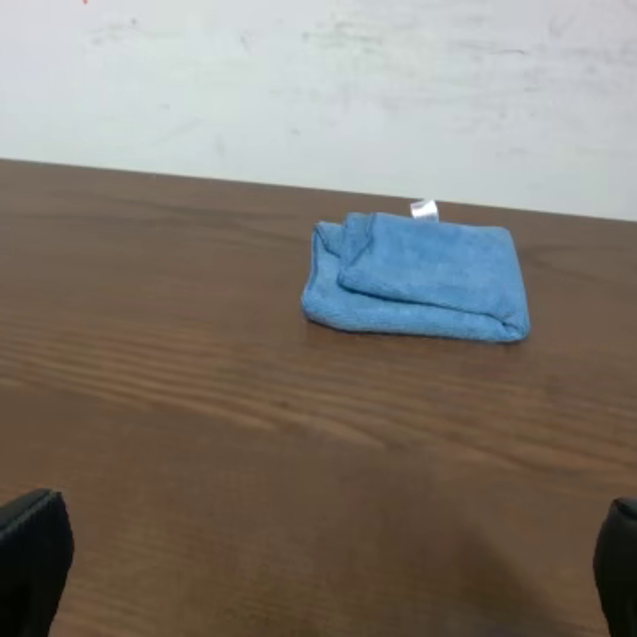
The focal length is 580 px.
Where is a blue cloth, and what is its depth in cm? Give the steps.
Pixel: (409, 276)
Endpoints: (312, 267), (522, 283)
Apparent span = √((522 - 312)² + (283 - 267)²) = 211 px
Actual span ≈ 15.5 cm
Distance = focal length · actual span / apparent span = 580 · 15.5 / 211 = 42.6 cm
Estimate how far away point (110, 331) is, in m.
0.41
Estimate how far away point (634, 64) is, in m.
0.53
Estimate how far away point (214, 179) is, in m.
0.65
